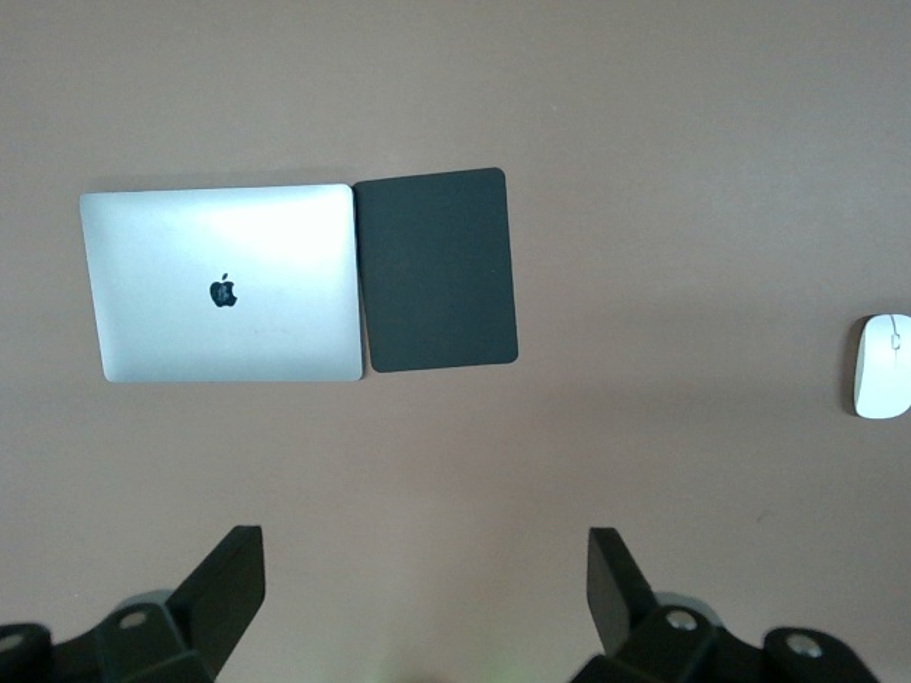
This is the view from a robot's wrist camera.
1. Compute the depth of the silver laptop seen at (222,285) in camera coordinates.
Its depth is about 23.6 in.
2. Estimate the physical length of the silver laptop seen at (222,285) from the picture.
About 11.9 in, I think.
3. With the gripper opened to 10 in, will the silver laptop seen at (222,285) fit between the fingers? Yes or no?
Yes
